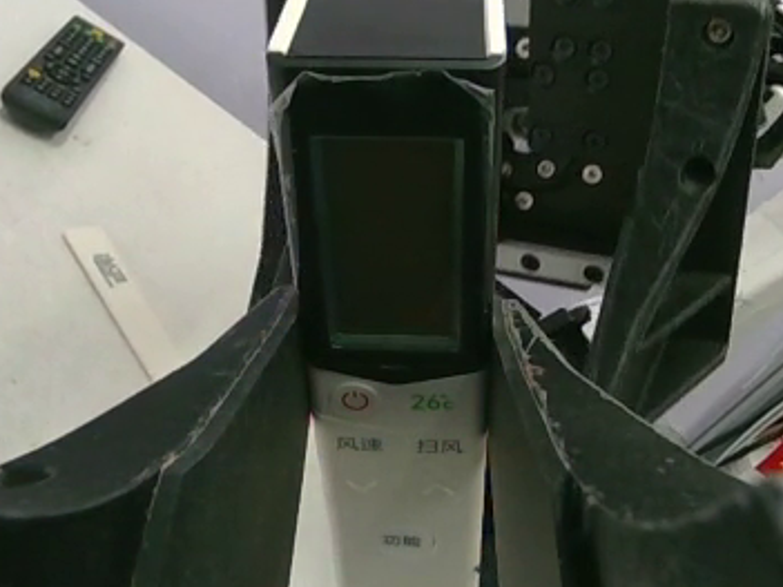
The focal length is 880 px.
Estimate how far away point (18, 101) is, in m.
0.589
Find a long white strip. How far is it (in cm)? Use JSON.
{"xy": [90, 246], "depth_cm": 55.9}
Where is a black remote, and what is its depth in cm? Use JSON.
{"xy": [45, 94], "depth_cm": 60.5}
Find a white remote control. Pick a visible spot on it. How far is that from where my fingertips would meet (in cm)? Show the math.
Where the fingertips would meet: pixel (396, 312), depth ≈ 14.9 cm
White remote control: pixel (398, 445), depth ≈ 14.0 cm
Forward = object depth - fingertip depth = 14.0 - 14.9 = -0.9 cm
Right of the fingertips ≈ 0.1 cm
Down from the fingertips ≈ 2.0 cm
Total distance = √(forward² + right² + down²) = √((-0.9)² + 0.1² + 2.0²) = 2.2 cm
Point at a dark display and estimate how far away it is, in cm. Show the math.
Location: (389, 190)
Opposite edges: (320, 244), (462, 244)
Size in the image = 462 - 320 = 142 px
Physical size ≈ 1.9 cm
Distance = focal length × physical size / size in the image = 880 × 1.9 / 142 = 11.8 cm
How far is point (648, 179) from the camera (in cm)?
21.0
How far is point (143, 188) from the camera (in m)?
0.641
